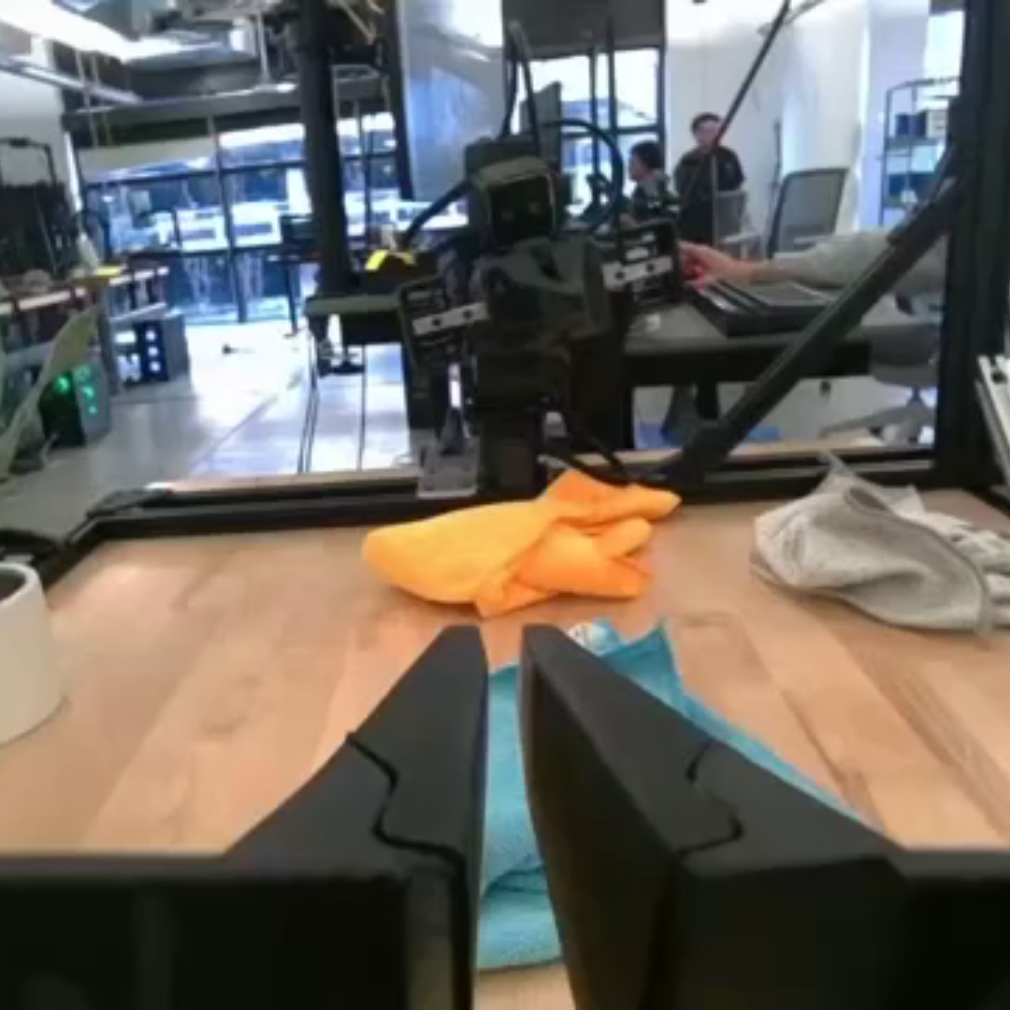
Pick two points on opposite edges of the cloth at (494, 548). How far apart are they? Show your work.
Actual span ≈ 21.1 cm
Endpoints: (370, 566), (651, 527)
Span in the image = √((651 − 370)² + (566 − 527)²) = 284 px
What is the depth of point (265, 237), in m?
5.105
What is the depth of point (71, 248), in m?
5.035
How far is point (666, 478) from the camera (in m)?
0.773
